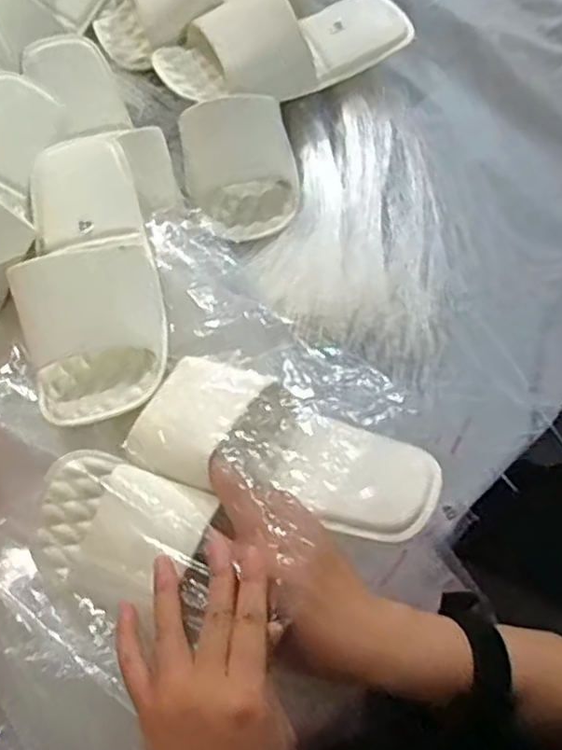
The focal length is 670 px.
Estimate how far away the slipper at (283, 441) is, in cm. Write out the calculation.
Edges: (147, 403), (439, 500)
Actual span parallel to the image plane ≈ 19.6 cm
Span in the image = sqrt((439 - 147)^2 + (500 - 403)^2) = 308 px
Depth = focal length * actual span / span in the image = 670 * 19.6 / 308 = 42.6 cm
